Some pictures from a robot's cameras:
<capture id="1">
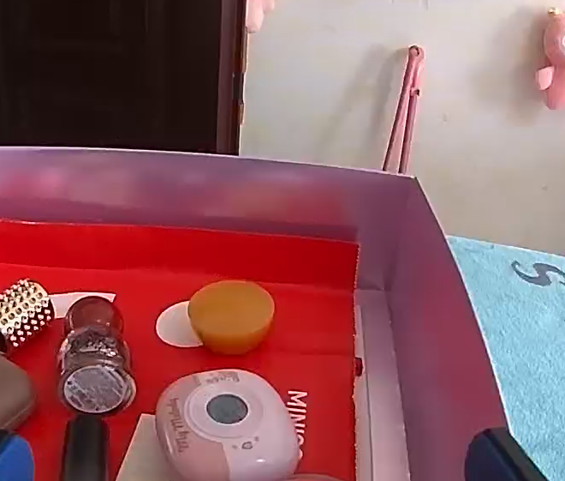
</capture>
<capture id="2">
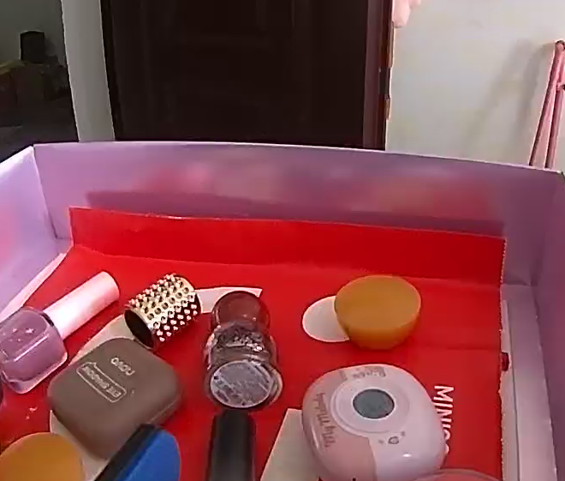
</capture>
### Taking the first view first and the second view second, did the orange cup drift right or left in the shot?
right

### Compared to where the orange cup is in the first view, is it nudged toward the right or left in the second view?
right

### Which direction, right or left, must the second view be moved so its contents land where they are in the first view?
left

